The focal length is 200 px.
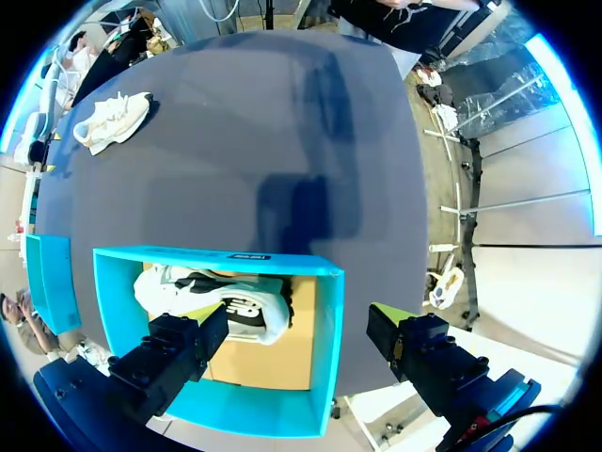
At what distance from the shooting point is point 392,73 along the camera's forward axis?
0.374 metres

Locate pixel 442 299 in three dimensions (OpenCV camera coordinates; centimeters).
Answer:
(97.0, 47.2, 103.4)

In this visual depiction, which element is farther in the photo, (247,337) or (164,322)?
(247,337)

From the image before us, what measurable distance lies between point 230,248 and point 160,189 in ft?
0.657

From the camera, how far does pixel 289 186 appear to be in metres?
0.345

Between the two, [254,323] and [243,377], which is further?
[243,377]

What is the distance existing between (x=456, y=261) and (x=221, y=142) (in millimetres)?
1638

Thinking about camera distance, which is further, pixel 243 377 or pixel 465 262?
pixel 465 262

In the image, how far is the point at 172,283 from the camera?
0.836 feet

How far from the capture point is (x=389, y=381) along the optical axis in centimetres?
34.4

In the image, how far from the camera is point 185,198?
33.2cm

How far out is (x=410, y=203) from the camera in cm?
35.9

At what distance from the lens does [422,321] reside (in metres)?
0.066

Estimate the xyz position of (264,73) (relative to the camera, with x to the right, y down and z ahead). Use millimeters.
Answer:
(-81, -362, 352)

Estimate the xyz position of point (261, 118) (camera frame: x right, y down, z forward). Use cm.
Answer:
(-7.7, -22.3, 34.7)

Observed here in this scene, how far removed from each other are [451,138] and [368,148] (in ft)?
5.146

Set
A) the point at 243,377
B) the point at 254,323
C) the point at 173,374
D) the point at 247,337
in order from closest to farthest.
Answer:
the point at 173,374, the point at 247,337, the point at 254,323, the point at 243,377

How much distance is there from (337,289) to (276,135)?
29.6cm

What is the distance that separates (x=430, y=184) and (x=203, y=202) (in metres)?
1.394

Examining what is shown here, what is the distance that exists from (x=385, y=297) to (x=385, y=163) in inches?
10.44

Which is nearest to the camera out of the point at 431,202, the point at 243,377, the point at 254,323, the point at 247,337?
the point at 247,337

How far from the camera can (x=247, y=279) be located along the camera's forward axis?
309 millimetres

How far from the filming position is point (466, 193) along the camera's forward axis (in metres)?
1.196
